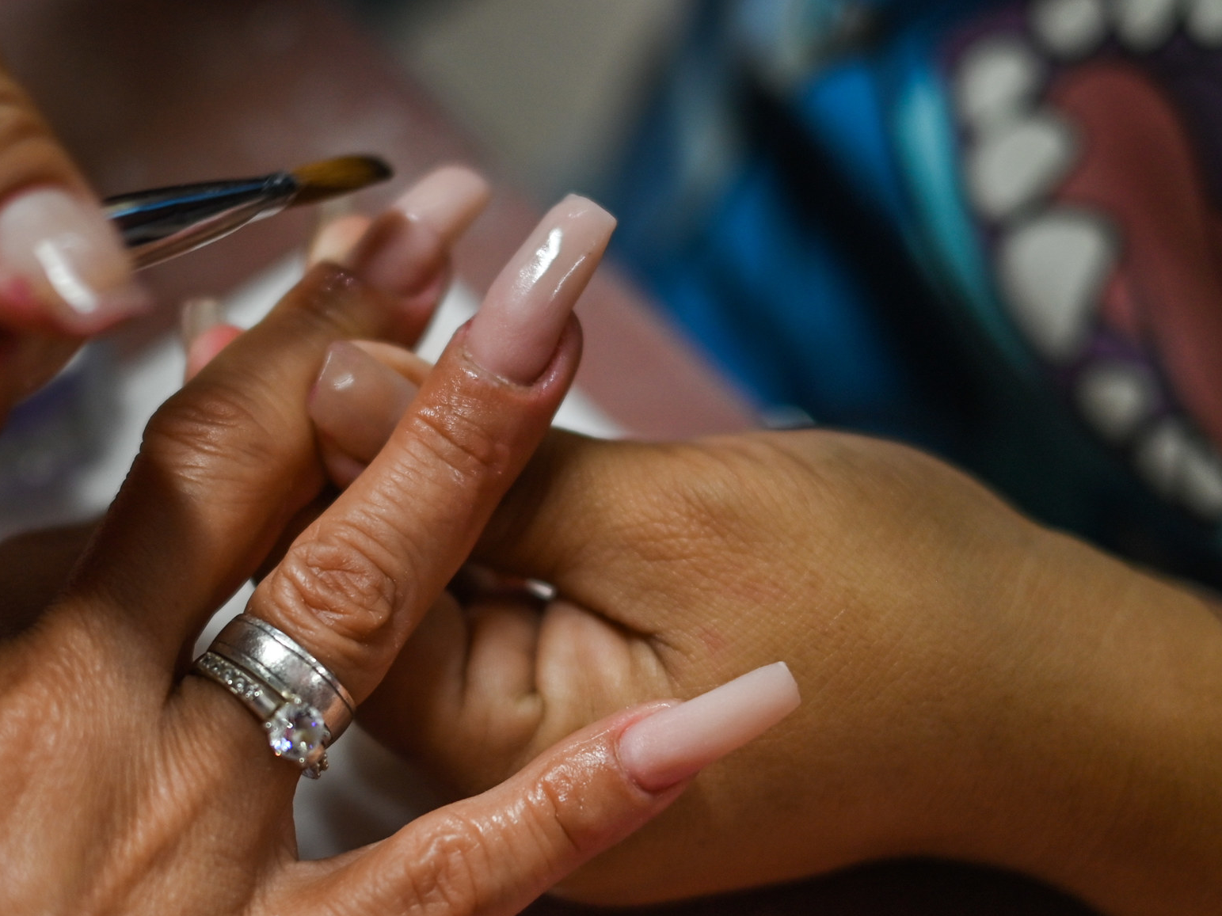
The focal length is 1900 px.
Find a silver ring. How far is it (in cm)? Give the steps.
Position in the image: (281, 691)
Edges: (222, 629), (331, 743)
Apparent size = sqrt((331 - 222)**2 + (743 - 629)**2) = 158 px
Physical size ~ 2.0 cm
Depth = focal length * physical size / apparent size = 1900 * 2.0 / 158 = 24.1 cm
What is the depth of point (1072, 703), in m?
0.263
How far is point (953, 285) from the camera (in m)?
0.359
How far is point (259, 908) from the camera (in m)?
0.239
